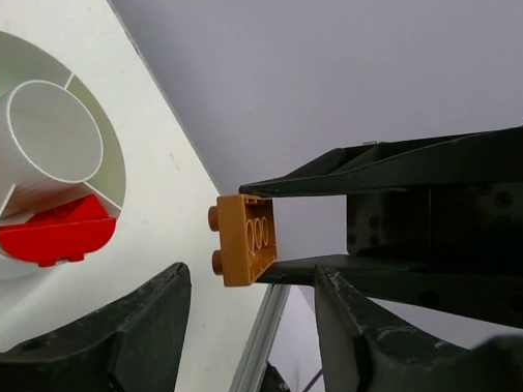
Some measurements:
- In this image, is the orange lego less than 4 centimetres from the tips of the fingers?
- yes
